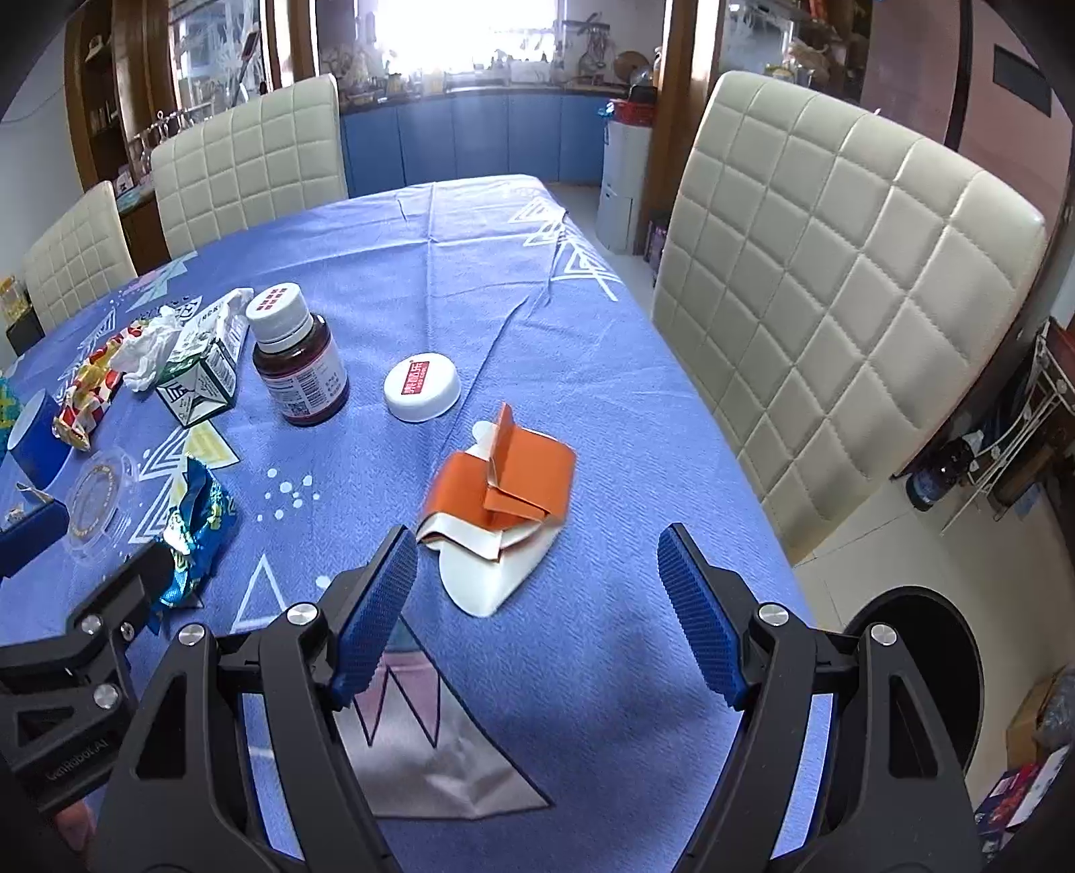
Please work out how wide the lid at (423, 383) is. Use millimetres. 39 mm.
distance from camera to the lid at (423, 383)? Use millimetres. 202 mm.
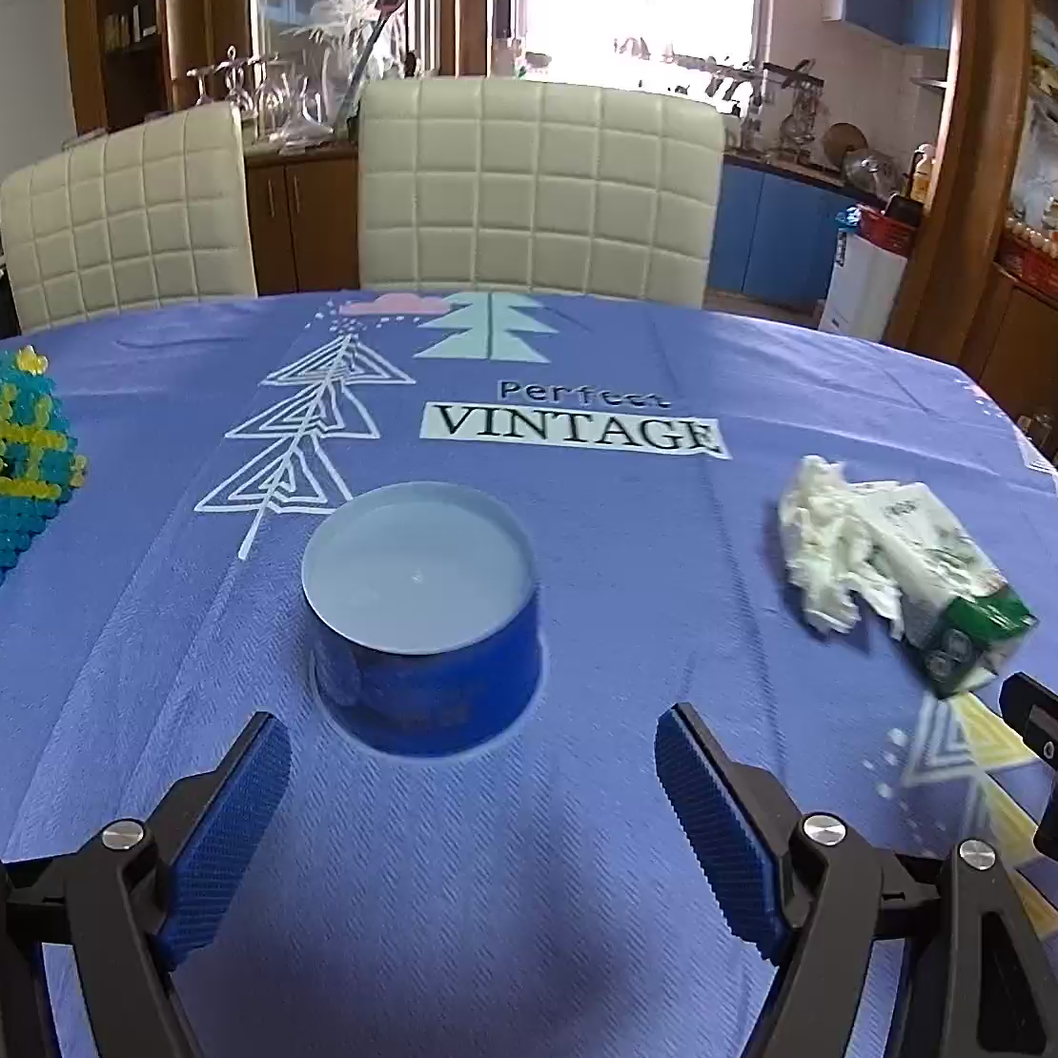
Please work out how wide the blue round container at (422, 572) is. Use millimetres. 62 mm.
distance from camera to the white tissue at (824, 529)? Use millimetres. 223 mm.
